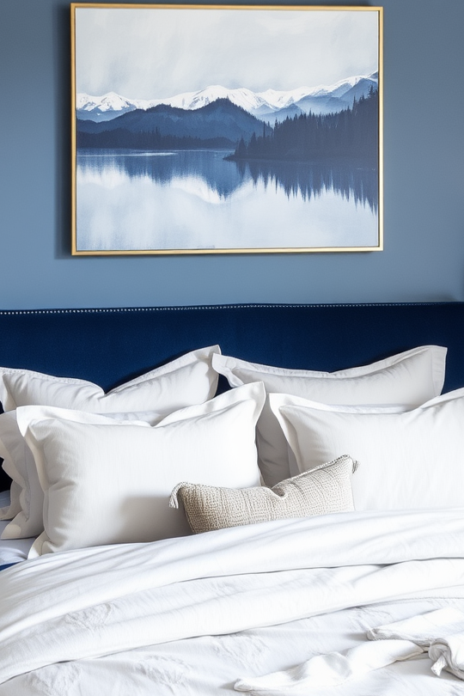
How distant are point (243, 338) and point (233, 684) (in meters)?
1.50

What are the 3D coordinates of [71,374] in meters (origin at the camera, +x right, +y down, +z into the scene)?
(-0.53, 0.08, 2.99)

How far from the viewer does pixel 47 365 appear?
2975mm

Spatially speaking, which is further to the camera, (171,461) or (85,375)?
(85,375)

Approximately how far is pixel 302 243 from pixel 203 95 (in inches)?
24.4

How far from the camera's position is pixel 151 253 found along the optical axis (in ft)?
10.1

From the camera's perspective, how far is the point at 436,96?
3.21 meters

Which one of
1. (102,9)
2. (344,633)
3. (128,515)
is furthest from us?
(102,9)

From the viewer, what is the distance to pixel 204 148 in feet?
10.0

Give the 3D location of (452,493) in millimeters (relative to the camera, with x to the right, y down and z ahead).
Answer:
(617, 402, 2666)

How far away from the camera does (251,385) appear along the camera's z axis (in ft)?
9.39

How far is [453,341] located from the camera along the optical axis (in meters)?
3.24

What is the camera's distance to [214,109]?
3045 millimetres

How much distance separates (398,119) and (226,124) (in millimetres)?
626

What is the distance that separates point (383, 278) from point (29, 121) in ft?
4.46

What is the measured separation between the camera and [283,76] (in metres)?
3.07

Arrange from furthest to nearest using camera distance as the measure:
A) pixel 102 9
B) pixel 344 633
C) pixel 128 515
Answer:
pixel 102 9 > pixel 128 515 > pixel 344 633

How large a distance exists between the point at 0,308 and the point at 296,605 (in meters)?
1.53

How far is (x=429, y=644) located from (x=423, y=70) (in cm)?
206

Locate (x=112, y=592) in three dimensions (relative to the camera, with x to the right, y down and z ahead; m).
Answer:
(-0.26, 0.52, 2.01)

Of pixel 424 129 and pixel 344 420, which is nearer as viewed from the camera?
pixel 344 420

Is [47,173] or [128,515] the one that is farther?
[47,173]

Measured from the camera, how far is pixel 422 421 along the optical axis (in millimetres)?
2743
